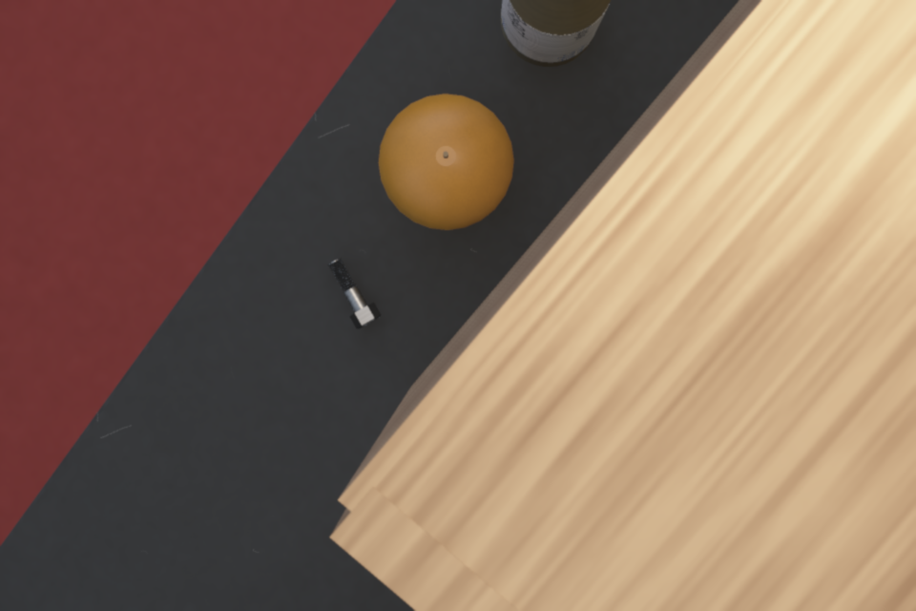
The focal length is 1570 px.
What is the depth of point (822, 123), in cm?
30.8
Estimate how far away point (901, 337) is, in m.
0.307
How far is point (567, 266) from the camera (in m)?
0.307
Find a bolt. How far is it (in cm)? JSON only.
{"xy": [354, 297], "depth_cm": 78.7}
